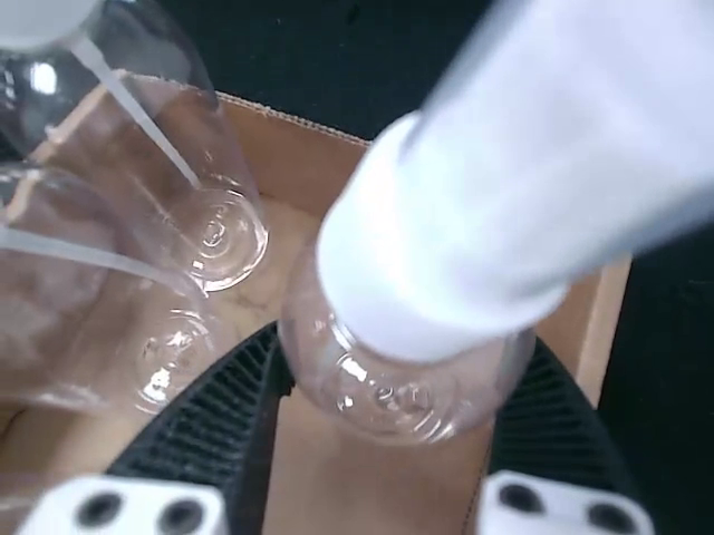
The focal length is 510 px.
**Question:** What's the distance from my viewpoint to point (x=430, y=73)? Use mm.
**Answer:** Somewhere near 201 millimetres.

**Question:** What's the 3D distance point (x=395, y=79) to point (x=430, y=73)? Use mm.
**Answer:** About 14 millimetres, straight-line.

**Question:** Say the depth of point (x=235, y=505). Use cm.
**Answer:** The camera is 8.0 centimetres from point (x=235, y=505).

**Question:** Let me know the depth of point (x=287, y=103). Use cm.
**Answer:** I'd say 19.9 centimetres.

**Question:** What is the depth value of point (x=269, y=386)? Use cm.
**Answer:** 10.6 centimetres.

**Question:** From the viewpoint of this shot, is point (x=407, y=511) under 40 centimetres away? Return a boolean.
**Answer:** true

